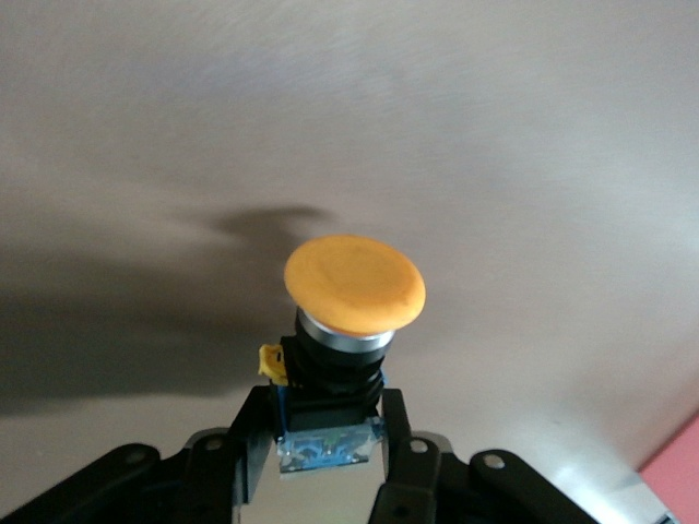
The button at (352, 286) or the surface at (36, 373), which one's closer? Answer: The button at (352, 286) is closest.
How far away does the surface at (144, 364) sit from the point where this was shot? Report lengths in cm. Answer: 14.4 cm.
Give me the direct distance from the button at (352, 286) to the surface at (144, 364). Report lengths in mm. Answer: It comes to 86 mm.
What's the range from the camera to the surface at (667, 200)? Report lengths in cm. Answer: About 22.8 cm.
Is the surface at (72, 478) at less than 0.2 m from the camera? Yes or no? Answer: Yes
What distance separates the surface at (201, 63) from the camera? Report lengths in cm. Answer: 10.2 cm or so.
